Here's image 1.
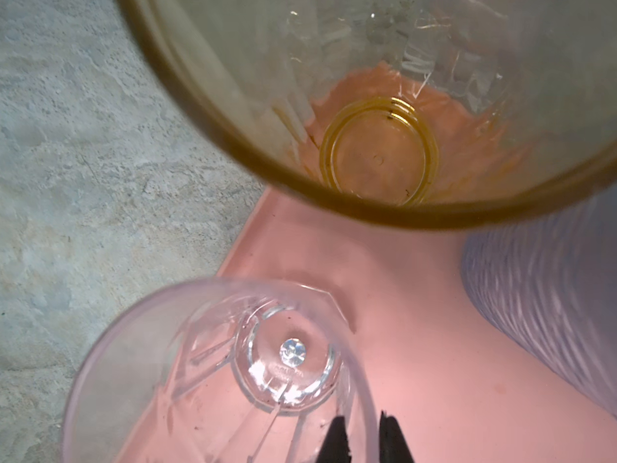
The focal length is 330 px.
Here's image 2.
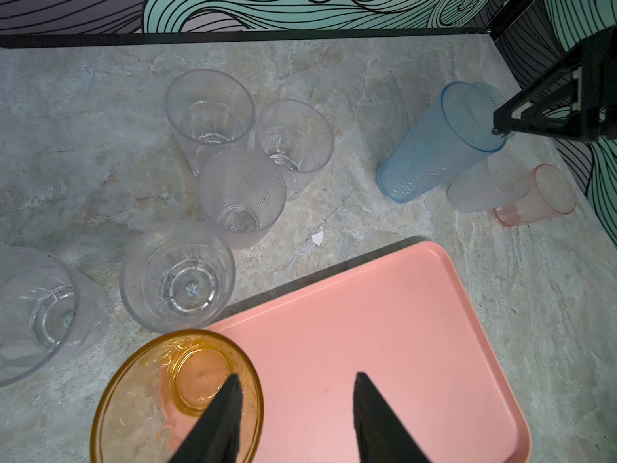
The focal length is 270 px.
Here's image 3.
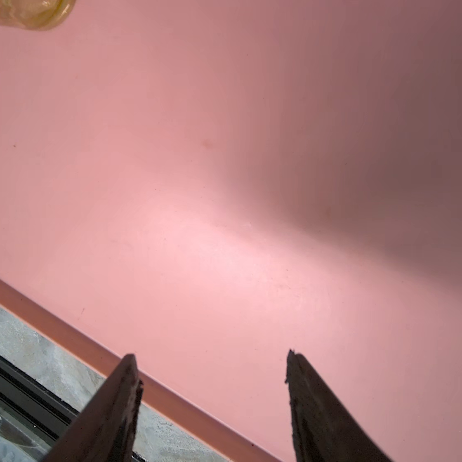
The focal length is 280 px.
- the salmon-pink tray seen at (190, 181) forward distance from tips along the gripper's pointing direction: 7.9 cm
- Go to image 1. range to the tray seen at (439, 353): 17.8 cm
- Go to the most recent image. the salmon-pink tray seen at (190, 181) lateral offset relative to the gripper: 1.0 cm to the left
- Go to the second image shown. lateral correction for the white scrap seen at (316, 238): right
